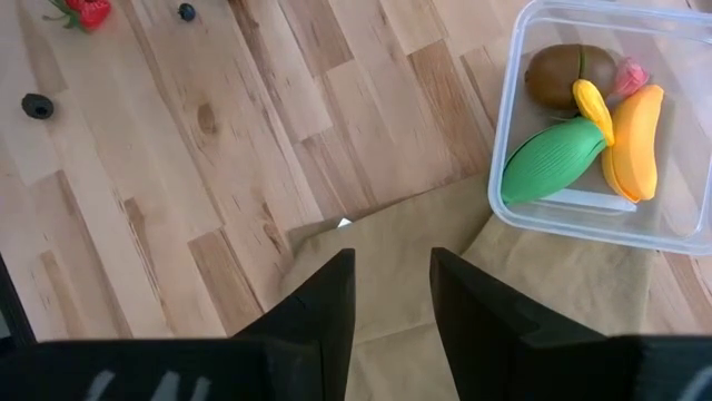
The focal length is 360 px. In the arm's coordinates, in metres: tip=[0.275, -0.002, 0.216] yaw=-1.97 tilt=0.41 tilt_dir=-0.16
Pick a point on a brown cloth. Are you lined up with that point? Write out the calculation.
Brown cloth: pixel (584, 276)
Spot straight below the gripper: (399, 230)
Gap right in the picture ≈ 0.167 m
Gap up in the picture ≈ -0.041 m
Picture right, in the arm's axes = (cos(yaw), sin(yaw)) = (cos(-1.97), sin(-1.97)) = (-0.389, -0.921)
Picture up, in the arm's axes = (-sin(yaw), cos(yaw)) = (0.921, -0.389)
Move = gap right · picture right + gap up · picture up = 0.167 · (-0.389, -0.921) + (-0.041) · (0.921, -0.389) = (-0.103, -0.138) m
Target = tip + move = (0.275, -0.002) + (-0.103, -0.138) = (0.172, -0.140) m
Length of the move = √((-0.103)² + (-0.138)²) = 0.172 m
Lined up (within 0.02 m)? 0.172 ≥ 0.02, so no
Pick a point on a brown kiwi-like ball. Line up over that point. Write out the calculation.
Brown kiwi-like ball: pixel (564, 62)
Spot straight below the gripper: (399, 230)
Gap right in the picture ≈ 0.128 m
Gap up in the picture ≈ 0.132 m
Picture right, in the arm's axes = (cos(yaw), sin(yaw)) = (cos(-1.97), sin(-1.97)) = (-0.389, -0.921)
Picture up, in the arm's axes = (-sin(yaw), cos(yaw)) = (0.921, -0.389)
Move = gap right · picture right + gap up · picture up = 0.128 · (-0.389, -0.921) + 0.132 · (0.921, -0.389) = (0.072, -0.169) m
Target = tip + move = (0.275, -0.002) + (0.072, -0.169) = (0.347, -0.171) m
Length of the move = √(0.072² + (-0.169)²) = 0.184 m
Lined up before the move (within 0.02 m)? 0.184 ≥ 0.02, so no
